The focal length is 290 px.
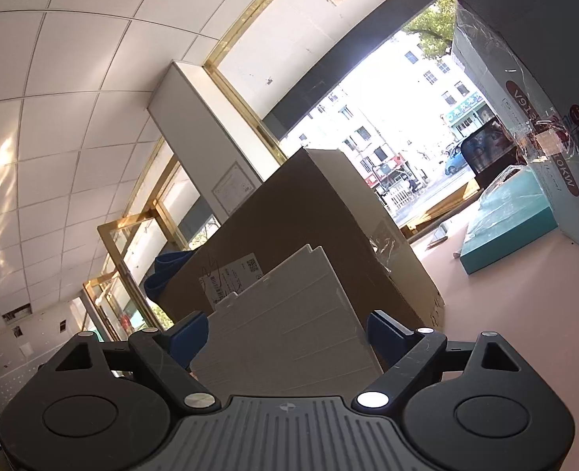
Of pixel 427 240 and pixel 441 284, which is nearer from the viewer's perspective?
pixel 441 284

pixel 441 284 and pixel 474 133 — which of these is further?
pixel 474 133

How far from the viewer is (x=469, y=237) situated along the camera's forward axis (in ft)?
1.506

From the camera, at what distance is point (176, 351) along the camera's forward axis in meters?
0.101

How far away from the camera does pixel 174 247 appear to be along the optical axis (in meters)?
2.996

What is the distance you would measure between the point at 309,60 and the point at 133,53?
232.9 cm

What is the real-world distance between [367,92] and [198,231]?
2.867 metres

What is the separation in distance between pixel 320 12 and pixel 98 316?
4902 millimetres

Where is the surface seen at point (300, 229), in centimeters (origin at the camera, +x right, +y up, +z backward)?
(1.3, 0.6, -33.7)

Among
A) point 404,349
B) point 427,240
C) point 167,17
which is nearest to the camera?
point 404,349

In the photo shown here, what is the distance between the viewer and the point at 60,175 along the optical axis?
6.323ft

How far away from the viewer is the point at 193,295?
469mm

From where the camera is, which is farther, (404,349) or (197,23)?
(197,23)

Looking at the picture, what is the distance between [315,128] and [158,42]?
2.392 metres

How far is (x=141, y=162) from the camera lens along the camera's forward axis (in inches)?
106.85

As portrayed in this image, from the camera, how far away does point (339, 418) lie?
0.050 meters

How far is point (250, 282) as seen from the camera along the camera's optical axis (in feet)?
1.287

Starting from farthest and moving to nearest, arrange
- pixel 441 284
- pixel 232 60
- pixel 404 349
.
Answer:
pixel 232 60
pixel 441 284
pixel 404 349

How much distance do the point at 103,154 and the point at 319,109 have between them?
8.594 ft

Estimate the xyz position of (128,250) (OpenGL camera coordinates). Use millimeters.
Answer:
(-2161, -191, -3544)

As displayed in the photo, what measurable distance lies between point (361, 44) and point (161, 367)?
389.6cm

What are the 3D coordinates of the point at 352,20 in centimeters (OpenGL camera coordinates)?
(77.6, 261.6, -281.5)

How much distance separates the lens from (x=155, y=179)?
3.058 m
